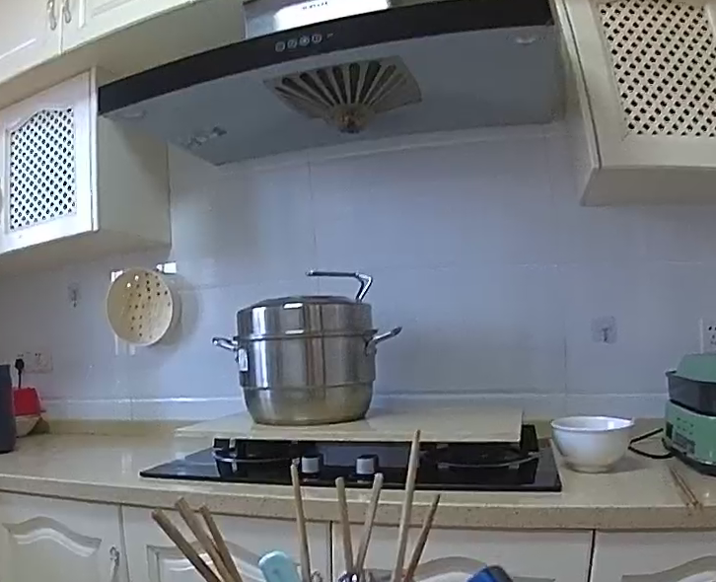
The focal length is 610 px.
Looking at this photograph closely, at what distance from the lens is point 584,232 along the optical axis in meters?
1.354

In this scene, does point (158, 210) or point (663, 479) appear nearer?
point (663, 479)

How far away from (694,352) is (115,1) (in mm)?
1569

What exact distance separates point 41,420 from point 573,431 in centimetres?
153.7

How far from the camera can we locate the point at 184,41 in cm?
137.5

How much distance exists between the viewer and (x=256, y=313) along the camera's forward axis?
1.116 m

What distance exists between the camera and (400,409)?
132.4cm

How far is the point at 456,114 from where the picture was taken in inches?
53.74

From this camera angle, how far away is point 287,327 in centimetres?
110.3

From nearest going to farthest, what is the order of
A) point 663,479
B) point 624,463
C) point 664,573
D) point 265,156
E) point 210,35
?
point 664,573 < point 663,479 < point 624,463 < point 210,35 < point 265,156

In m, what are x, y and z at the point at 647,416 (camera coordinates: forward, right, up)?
(1.279, 0.684, -0.252)

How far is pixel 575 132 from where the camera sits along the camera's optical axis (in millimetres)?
1234

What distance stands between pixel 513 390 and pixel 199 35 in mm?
1109

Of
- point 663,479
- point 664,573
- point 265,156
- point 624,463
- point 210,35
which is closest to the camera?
point 664,573

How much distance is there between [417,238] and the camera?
1.451m

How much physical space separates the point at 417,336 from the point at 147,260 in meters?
0.780

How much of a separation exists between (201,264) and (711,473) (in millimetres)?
1305

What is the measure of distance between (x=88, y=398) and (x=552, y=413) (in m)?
1.298

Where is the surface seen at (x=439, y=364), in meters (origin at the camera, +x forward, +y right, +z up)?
(1.413, 0.192, -0.166)

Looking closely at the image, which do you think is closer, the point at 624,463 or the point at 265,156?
the point at 624,463

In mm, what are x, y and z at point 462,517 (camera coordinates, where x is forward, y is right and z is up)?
(835, 161, -319)

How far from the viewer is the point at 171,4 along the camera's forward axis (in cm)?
123.5

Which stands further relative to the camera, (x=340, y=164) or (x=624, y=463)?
(x=340, y=164)
